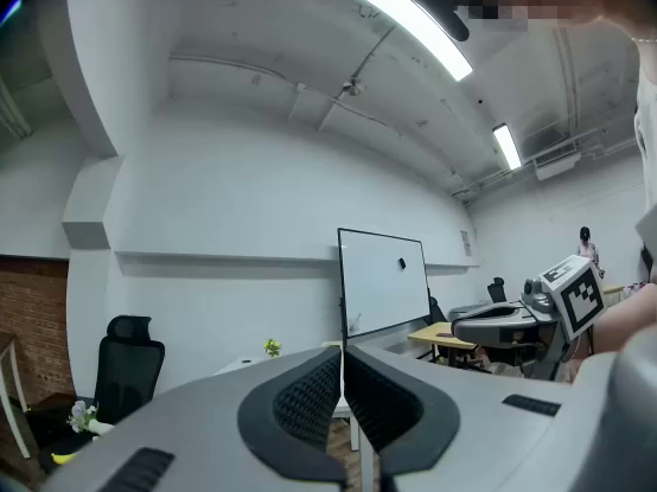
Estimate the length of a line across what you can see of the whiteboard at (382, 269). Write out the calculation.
Real span ~ 88.5 cm
Edge pixels: (381, 235), (386, 327)
Apparent span = sqrt((386 - 381)**2 + (327 - 235)**2) = 92 px
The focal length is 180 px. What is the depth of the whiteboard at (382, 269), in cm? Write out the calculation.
Distance = focal length * real span / apparent span = 180 * 88.5 / 92 = 173.2 cm
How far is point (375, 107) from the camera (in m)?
1.769
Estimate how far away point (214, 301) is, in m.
1.144
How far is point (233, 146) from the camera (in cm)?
128.6
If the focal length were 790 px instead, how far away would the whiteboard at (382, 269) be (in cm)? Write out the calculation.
Distance = focal length * real span / apparent span = 790 * 88.5 / 92 = 759.9 cm
